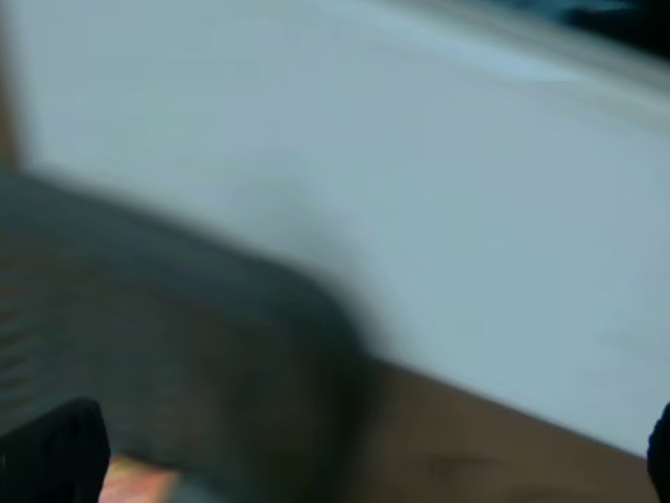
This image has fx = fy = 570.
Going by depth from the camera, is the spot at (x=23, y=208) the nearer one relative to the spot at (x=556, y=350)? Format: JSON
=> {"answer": true}
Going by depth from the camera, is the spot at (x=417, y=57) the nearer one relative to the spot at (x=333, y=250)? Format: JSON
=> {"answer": true}
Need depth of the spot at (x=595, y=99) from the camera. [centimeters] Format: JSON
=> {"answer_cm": 38.8}
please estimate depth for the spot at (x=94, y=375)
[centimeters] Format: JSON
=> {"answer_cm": 42.8}
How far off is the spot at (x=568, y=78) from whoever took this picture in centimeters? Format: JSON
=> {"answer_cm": 39.1}
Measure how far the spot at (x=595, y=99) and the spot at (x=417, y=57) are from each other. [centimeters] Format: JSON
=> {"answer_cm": 13.1}
